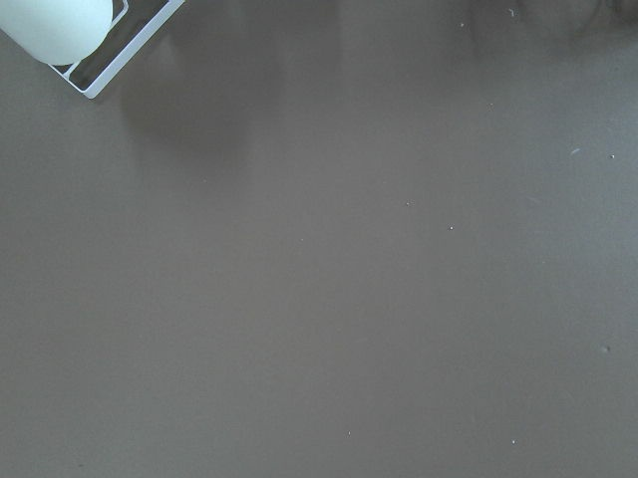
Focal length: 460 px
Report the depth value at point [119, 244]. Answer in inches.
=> 15.8
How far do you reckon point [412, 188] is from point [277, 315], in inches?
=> 6.2
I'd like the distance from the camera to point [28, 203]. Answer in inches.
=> 16.0
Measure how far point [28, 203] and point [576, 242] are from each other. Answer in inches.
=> 18.7
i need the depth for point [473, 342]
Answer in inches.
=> 15.2
